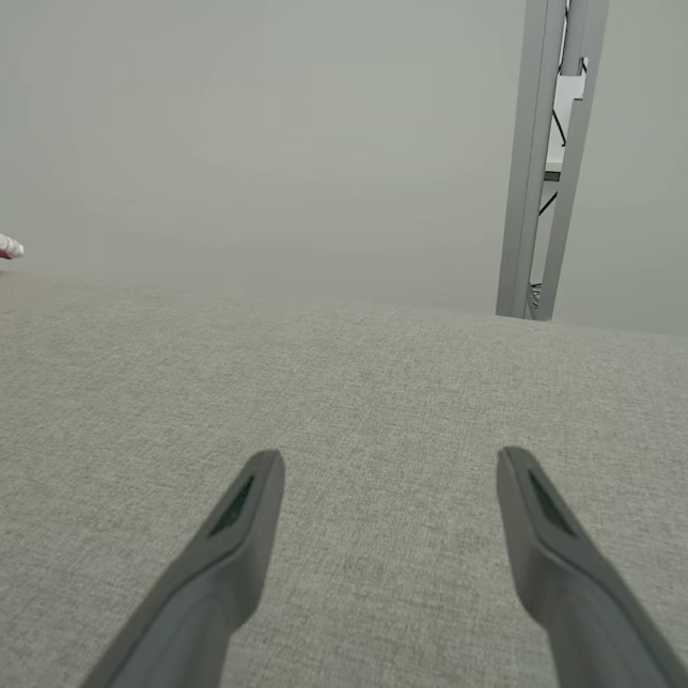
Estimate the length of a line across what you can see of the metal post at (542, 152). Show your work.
Actual size ≈ 6.8 cm
Edge pixels: (512, 149), (582, 156)
Apparent size = √((582 − 512)² + (156 − 149)²) = 70 px
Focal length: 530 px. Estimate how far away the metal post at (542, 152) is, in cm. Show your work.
Distance from the camera = focal length × actual size / apparent size = 530 × 6.8 / 70 = 51.5 cm
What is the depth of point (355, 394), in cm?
23.0
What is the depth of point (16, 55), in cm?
60.7
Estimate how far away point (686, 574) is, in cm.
14.9
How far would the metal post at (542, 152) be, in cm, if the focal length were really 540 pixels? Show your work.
Distance from the camera = focal length × actual size / apparent size = 540 × 6.8 / 70 = 52.5 cm
